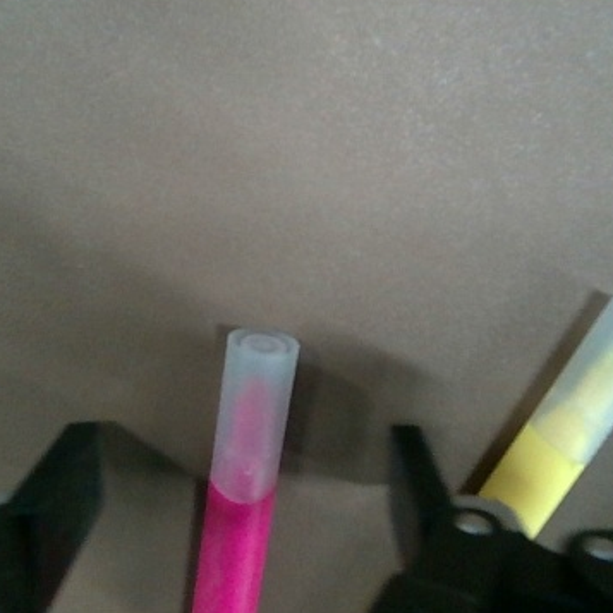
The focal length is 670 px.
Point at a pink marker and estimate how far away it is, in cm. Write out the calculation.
Position in the image: (260, 359)
Edge pixels: (210, 479), (275, 488)
Span in the image = √((275 - 210)² + (488 - 479)²) = 66 px
Actual span ≈ 1.5 cm
Depth = focal length × actual span / span in the image = 670 × 1.5 / 66 = 15.2 cm
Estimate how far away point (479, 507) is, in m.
0.12
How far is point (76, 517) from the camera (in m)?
0.14
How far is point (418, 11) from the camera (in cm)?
13.1
